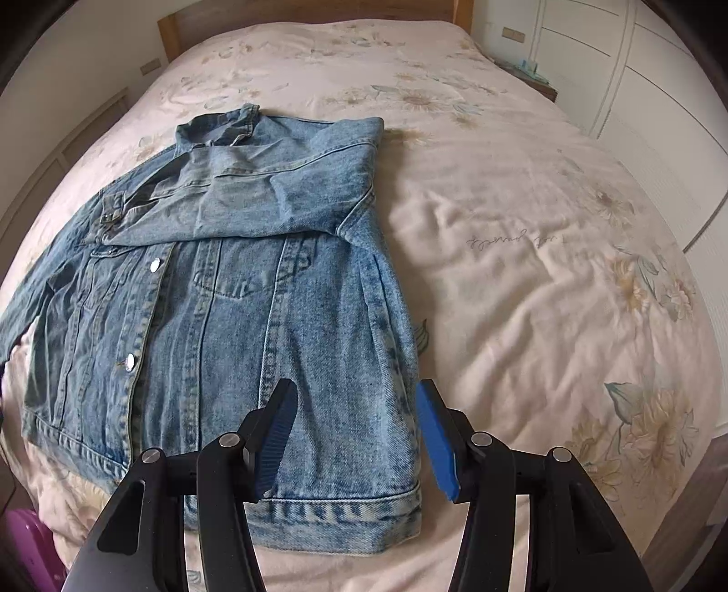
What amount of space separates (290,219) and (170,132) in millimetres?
521

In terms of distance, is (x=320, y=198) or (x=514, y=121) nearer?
(x=320, y=198)

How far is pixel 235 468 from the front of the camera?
6.5cm

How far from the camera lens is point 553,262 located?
23.3 centimetres

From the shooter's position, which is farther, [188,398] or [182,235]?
[182,235]

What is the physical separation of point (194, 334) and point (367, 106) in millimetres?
442

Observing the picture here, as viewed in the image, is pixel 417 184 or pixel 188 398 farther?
pixel 417 184

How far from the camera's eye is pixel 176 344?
0.198 metres

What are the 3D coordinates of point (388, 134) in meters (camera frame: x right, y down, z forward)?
(0.041, -0.248, 0.336)

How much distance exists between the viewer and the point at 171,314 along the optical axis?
0.707 ft

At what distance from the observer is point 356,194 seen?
0.251m

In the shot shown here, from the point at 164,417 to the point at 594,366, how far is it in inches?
14.45

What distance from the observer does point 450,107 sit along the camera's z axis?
0.396m

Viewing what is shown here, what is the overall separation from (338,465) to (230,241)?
0.726 ft

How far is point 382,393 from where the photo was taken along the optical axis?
0.182 m

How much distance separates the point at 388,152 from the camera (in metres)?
0.310

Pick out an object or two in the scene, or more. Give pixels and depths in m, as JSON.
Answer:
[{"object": "bed", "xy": [523, 255], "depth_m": 0.236}, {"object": "whole denim jacket", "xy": [218, 292], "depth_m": 0.227}]

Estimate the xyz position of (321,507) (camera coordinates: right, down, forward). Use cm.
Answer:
(-2.3, 12.0, 14.2)
